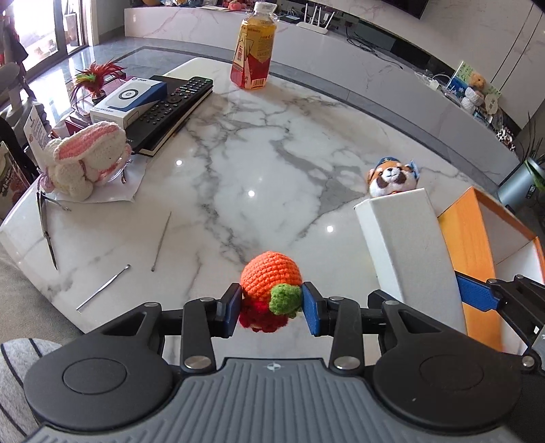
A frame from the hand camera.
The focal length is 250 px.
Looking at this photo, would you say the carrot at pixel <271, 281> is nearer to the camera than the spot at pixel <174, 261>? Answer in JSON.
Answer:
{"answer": true}
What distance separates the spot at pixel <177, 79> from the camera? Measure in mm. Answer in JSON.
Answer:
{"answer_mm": 393}
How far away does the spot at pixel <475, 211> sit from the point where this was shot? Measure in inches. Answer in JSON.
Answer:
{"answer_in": 9.5}
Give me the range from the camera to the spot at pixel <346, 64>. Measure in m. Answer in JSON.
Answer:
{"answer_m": 1.303}
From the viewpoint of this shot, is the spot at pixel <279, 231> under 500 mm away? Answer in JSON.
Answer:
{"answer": true}
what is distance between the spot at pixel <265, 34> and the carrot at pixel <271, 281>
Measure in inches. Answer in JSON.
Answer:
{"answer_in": 16.5}
